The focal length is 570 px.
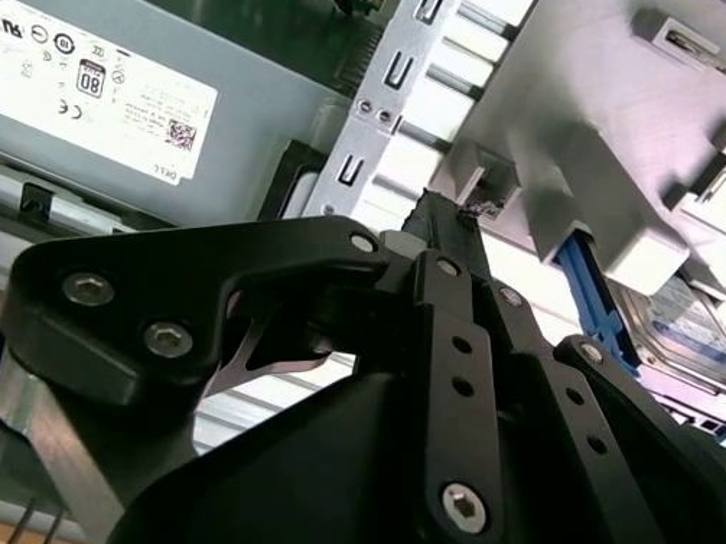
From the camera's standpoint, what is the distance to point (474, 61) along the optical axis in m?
0.336

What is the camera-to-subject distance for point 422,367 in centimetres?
8.4

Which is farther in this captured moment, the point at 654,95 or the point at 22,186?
the point at 654,95

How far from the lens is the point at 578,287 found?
0.318 metres

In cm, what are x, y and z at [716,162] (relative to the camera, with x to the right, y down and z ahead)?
(22.4, -6.9, 34.4)

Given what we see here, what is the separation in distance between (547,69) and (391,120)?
0.189 metres

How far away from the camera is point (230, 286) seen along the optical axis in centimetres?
8.8

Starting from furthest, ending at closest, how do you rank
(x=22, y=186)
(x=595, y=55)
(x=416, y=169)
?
(x=416, y=169)
(x=595, y=55)
(x=22, y=186)

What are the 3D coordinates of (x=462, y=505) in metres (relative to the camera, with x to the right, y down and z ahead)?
(0.011, 0.027, 0.065)

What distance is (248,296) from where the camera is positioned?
0.311 ft

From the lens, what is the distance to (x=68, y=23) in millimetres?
193

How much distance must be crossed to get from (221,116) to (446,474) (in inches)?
6.72

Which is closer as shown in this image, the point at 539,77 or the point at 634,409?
the point at 634,409

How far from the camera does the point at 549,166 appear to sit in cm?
36.1

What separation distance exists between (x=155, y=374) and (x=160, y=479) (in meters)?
0.013

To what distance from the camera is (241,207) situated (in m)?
0.224

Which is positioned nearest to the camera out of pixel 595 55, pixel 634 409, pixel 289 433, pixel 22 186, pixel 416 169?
pixel 289 433

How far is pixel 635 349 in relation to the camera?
25.6 cm

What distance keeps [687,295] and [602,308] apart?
94 mm

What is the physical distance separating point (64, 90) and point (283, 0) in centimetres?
12.7

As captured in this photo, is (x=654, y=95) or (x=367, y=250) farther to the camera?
(x=654, y=95)

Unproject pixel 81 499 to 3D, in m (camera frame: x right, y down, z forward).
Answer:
(-0.035, 0.028, 0.073)

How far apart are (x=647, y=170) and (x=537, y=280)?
0.109m
